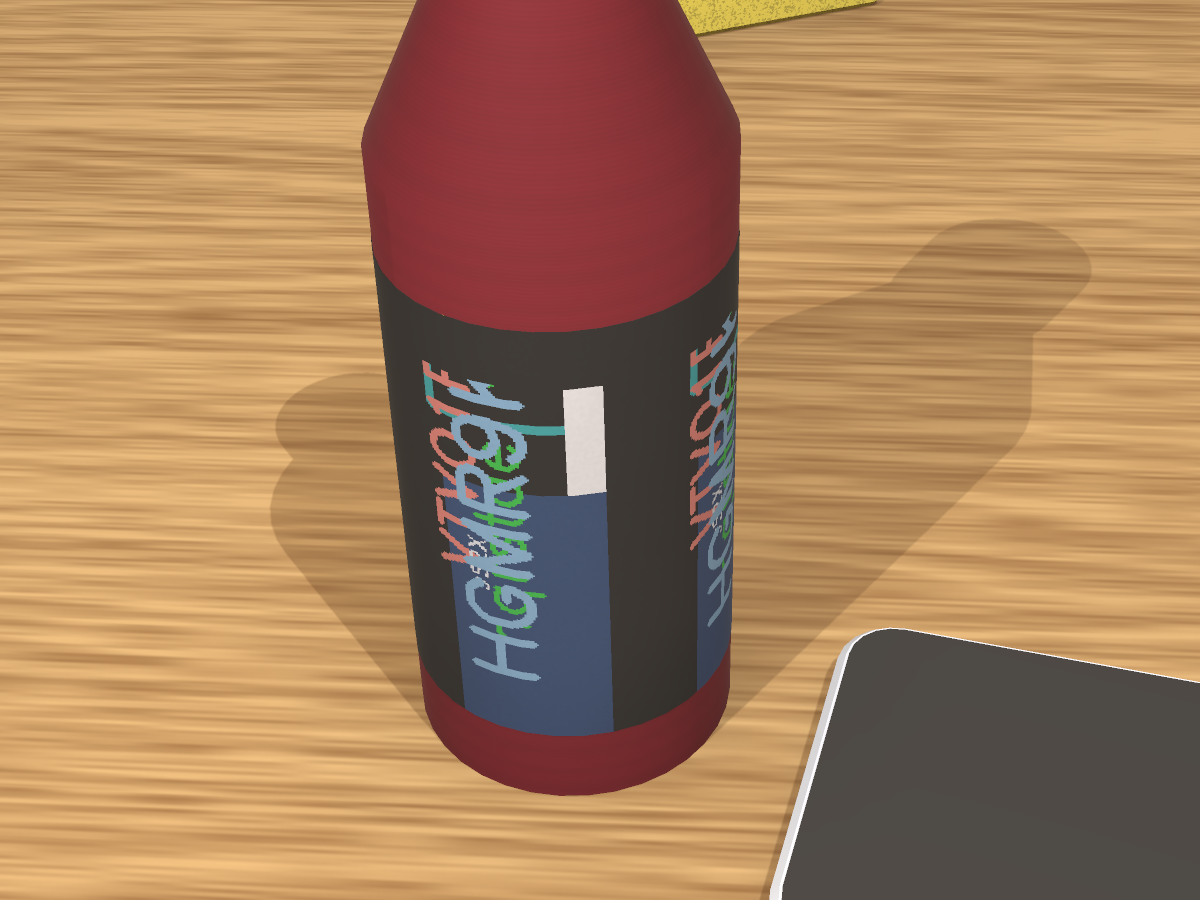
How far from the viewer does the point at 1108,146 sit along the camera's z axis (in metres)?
0.517

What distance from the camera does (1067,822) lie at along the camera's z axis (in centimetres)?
33.3

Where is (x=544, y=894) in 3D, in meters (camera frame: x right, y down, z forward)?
(-0.009, 0.073, 0.335)

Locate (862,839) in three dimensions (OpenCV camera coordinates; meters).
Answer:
(0.043, 0.063, 0.331)

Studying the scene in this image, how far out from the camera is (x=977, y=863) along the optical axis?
327 mm

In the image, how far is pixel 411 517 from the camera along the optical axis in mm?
332

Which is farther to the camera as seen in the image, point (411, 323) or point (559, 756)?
point (559, 756)

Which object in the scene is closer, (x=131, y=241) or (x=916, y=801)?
(x=916, y=801)

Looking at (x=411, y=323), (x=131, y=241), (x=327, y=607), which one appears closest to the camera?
(x=411, y=323)

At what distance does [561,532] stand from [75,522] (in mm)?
140

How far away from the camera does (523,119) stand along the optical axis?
276mm

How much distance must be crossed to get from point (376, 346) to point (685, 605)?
5.80 inches

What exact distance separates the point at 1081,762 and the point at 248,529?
16.9 cm

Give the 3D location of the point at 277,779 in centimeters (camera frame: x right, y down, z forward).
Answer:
(-5.6, 5.8, 35.6)

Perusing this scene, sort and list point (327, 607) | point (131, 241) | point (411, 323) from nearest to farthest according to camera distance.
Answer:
point (411, 323), point (327, 607), point (131, 241)

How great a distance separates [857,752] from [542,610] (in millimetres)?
63

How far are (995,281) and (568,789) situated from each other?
0.599 feet

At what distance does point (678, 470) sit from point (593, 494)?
0.048 feet

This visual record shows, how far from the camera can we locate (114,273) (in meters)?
0.483

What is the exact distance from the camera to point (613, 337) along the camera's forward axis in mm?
292

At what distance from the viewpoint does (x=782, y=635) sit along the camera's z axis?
38.1 centimetres

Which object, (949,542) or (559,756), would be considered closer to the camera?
(559,756)

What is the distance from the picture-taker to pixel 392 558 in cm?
40.1
